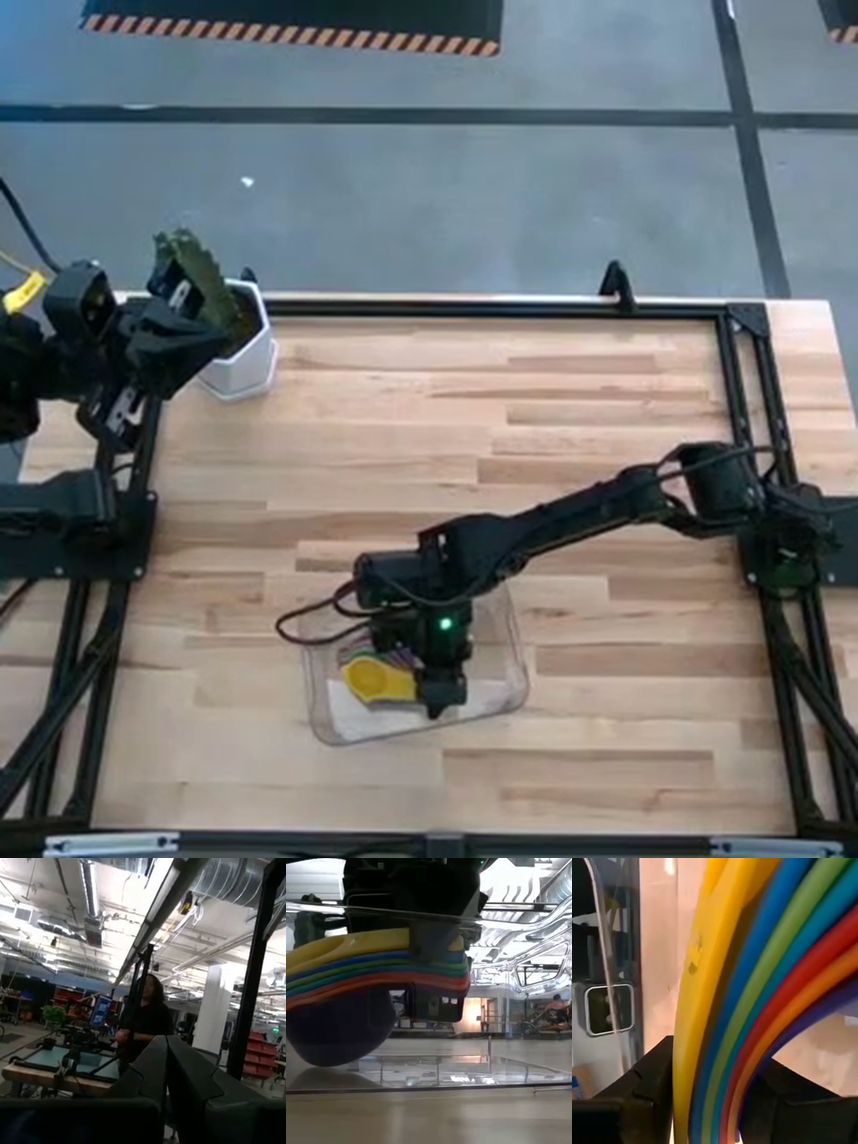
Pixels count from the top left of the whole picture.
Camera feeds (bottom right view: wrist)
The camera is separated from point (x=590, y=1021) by 203 millimetres.
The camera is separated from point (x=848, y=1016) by 127 millimetres.
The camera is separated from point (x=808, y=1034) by 141 millimetres.
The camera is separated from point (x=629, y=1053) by 261 millimetres.
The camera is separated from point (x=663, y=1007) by 221 millimetres.
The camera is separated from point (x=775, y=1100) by 63 millimetres.
